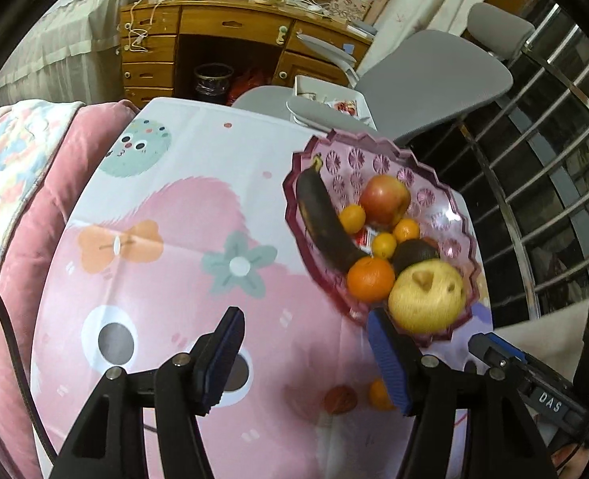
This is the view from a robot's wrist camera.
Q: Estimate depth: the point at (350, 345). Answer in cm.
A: Approximately 23.8 cm
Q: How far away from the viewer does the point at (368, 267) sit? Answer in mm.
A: Approximately 214 mm
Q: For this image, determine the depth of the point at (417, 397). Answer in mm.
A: Approximately 57 mm
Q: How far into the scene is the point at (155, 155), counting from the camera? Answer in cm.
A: Approximately 27.5 cm
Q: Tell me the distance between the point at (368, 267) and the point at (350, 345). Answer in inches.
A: Approximately 3.6 in
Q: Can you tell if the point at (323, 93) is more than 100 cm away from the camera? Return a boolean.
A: False
